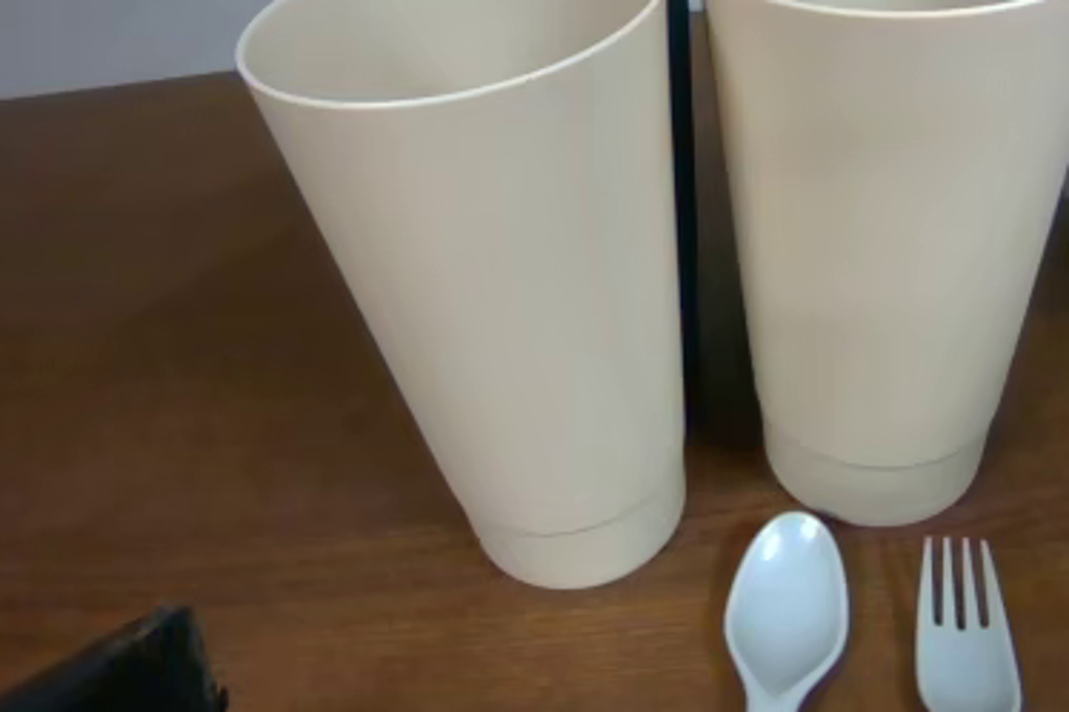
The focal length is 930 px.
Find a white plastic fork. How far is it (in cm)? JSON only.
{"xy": [964, 650], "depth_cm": 24.4}
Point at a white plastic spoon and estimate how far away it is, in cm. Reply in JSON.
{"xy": [787, 604], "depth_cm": 25.7}
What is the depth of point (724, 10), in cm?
19.4
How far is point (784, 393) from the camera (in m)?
0.262
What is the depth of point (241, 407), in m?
0.357
